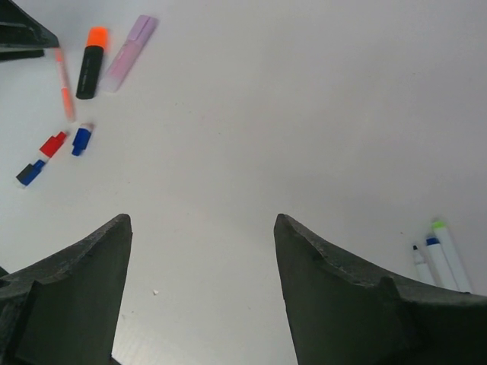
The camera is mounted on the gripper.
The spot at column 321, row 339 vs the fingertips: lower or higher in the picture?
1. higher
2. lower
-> 2
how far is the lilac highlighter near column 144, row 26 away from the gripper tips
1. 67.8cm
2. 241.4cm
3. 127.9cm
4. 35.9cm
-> 4
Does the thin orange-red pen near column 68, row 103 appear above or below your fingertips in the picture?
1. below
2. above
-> 2
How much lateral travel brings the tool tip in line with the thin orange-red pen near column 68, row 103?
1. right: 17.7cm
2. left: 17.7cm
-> 2
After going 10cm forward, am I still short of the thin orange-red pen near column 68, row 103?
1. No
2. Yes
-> 2
